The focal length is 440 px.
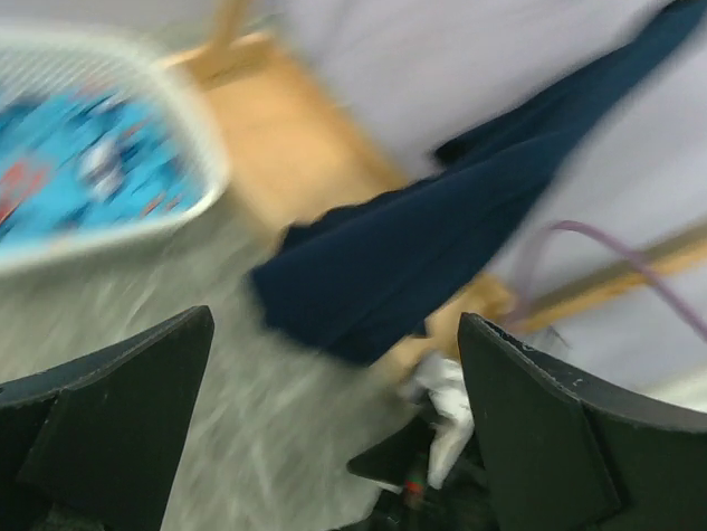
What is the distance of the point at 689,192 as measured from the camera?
0.547m

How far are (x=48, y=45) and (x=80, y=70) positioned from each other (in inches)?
1.49

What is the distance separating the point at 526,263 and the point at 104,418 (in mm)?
734

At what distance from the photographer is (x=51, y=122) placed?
1.473ft

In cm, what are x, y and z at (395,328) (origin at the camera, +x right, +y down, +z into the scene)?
(3.0, 4.5, 31.3)

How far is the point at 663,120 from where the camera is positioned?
1.735ft

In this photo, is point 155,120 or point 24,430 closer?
point 24,430

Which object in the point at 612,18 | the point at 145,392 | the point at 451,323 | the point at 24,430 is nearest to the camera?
the point at 24,430

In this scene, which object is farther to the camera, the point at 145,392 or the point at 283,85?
the point at 283,85

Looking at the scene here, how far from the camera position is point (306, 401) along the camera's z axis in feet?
1.626

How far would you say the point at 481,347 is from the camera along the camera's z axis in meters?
0.122

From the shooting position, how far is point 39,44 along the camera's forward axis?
443 millimetres

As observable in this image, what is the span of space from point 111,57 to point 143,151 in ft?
0.403

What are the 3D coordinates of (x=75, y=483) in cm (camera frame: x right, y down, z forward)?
(-4.9, 3.9, 7.7)

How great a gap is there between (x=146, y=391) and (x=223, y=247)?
44.7 centimetres

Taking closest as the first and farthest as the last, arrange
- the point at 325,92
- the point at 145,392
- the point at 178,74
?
the point at 145,392 < the point at 178,74 < the point at 325,92

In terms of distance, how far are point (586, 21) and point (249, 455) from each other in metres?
0.633

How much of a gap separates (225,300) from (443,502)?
32.0 cm

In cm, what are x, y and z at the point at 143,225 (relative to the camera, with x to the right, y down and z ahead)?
(-19.6, -3.8, 40.6)

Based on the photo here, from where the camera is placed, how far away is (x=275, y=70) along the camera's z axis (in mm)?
682

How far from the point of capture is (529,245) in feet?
2.344

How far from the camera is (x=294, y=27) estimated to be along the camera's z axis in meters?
0.797

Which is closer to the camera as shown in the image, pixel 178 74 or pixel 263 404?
pixel 263 404
